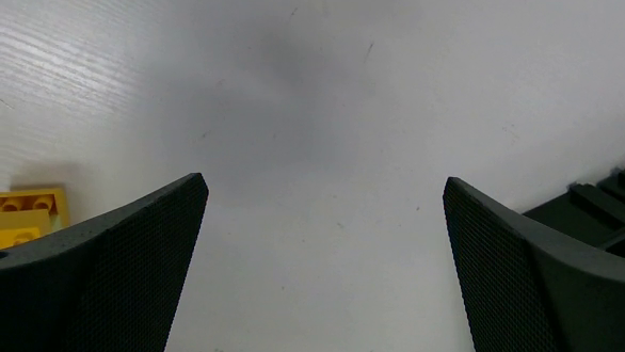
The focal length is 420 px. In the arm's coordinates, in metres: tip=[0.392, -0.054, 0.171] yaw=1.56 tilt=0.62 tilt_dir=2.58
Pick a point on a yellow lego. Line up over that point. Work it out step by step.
Yellow lego: pixel (32, 214)
Going straight down, the gripper lands at: (251, 79)
Error right in the picture ≈ -0.134 m
Error up in the picture ≈ -0.059 m
Picture right, in the arm's axes = (cos(yaw), sin(yaw)) = (cos(1.56), sin(1.56)) = (0.011, 1.000)
Picture up, in the arm's axes = (-sin(yaw), cos(yaw)) = (-1.000, 0.011)
Move = error right * picture right + error up * picture up = -0.134 * (0.011, 1.000) + (-0.059) * (-1.000, 0.011) = (0.058, -0.135) m
Target = tip + move = (0.392, -0.054) + (0.058, -0.135) = (0.450, -0.189) m
Distance to move = sqrt(0.058^2 + (-0.135)^2) = 0.147 m
Lined up before the move (within 0.02 m)? 0.147 >= 0.02, so no
